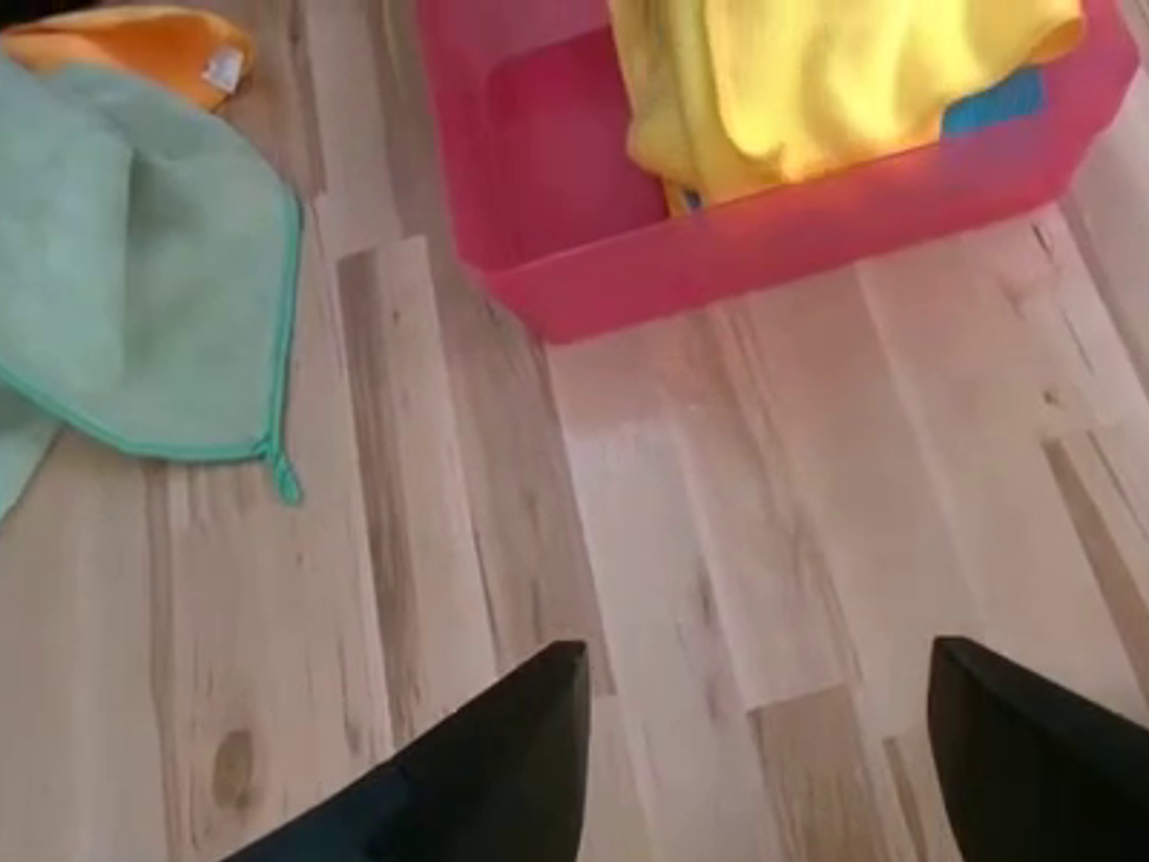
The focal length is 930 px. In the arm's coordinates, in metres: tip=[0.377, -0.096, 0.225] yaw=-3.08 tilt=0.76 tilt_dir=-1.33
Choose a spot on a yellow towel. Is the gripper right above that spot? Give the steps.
Yellow towel: at (788, 87)
Going straight down, the gripper lands at: (818, 822)
Offset right in the image ≈ 0.003 m
Offset up in the image ≈ 0.267 m
Image right, in the arm's axes = (cos(yaw), sin(yaw)) = (cos(-3.08), sin(-3.08)) = (-0.998, -0.062)
Image up, in the arm's axes = (-sin(yaw), cos(yaw)) = (0.062, -0.998)
Move = offset right × image right + offset up × image up = 0.003 × (-0.998, -0.062) + 0.267 × (0.062, -0.998) = (0.014, -0.267) m
New position = tip + move = (0.377, -0.096) + (0.014, -0.267) = (0.391, -0.363) m
Distance to move = √(0.014² + (-0.267)²) = 0.267 m
Lined up (within 0.02 m)? 0.267 ≥ 0.02, so no
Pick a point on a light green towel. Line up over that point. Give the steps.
Light green towel: at (53, 219)
Going straight down, the gripper lands at: (818, 822)
Offset right in the image ≈ -0.307 m
Offset up in the image ≈ 0.239 m
Image right, in the arm's axes = (cos(yaw), sin(yaw)) = (cos(-3.08), sin(-3.08)) = (-0.998, -0.062)
Image up, in the arm's axes = (-sin(yaw), cos(yaw)) = (0.062, -0.998)
Move = offset right × image right + offset up × image up = -0.307 × (-0.998, -0.062) + 0.239 × (0.062, -0.998) = (0.321, -0.219) m
New position = tip + move = (0.377, -0.096) + (0.321, -0.219) = (0.698, -0.315) m
Distance to move = √(0.321² + (-0.219)²) = 0.389 m
Lined up before the move (within 0.02 m)? 0.389 ≥ 0.02, so no
